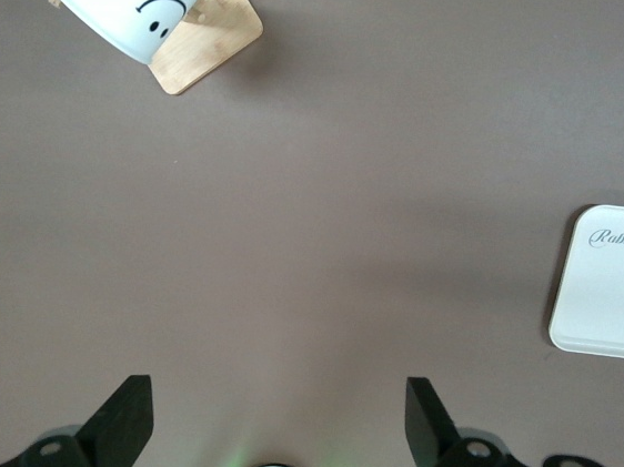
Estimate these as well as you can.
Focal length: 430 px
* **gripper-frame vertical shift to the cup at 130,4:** Up: 0.214 m.
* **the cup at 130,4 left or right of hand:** Left.
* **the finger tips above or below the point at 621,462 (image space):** Above.
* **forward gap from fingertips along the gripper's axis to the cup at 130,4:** 0.157 m.
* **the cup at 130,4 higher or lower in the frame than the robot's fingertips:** Higher.
